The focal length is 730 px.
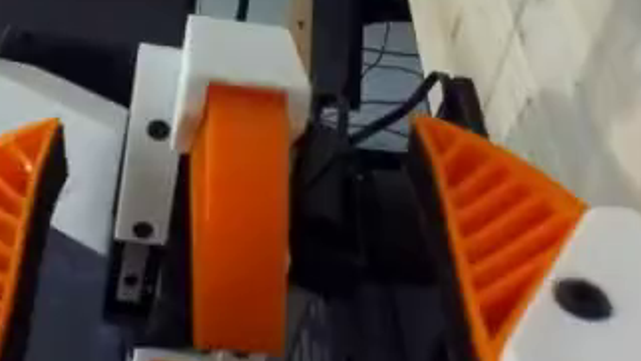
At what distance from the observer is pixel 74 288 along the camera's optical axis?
2143mm

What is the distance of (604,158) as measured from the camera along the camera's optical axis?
0.329 metres

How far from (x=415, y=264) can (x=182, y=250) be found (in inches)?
6.92

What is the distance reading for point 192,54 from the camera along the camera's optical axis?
0.626ft

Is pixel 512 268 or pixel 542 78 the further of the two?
pixel 542 78

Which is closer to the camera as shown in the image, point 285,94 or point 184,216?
point 285,94

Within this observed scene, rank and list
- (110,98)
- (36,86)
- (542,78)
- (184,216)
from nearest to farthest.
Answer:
(184,216)
(36,86)
(110,98)
(542,78)

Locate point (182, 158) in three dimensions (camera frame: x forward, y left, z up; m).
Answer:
(0.251, 0.048, 0.007)

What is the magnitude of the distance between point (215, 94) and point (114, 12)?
8.595ft

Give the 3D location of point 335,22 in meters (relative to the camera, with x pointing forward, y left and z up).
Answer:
(0.904, -0.018, 0.196)

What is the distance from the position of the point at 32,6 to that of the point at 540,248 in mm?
2758

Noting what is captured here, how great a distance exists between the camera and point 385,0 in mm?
980

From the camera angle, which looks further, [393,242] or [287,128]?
[393,242]

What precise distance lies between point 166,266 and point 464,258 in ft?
0.498

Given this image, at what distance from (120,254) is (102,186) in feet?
0.088

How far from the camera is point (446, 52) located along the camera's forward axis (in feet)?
1.750

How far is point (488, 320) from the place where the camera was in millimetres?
129

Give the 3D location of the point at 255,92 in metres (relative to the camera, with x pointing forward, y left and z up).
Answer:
(0.183, 0.016, 0.022)

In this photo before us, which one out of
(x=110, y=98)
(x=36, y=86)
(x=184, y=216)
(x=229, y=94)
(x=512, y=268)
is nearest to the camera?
(x=512, y=268)

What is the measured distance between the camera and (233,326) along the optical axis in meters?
0.164

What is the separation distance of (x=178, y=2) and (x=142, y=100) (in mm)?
2573

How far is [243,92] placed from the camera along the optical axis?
7.17 inches

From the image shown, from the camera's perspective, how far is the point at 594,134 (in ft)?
1.106
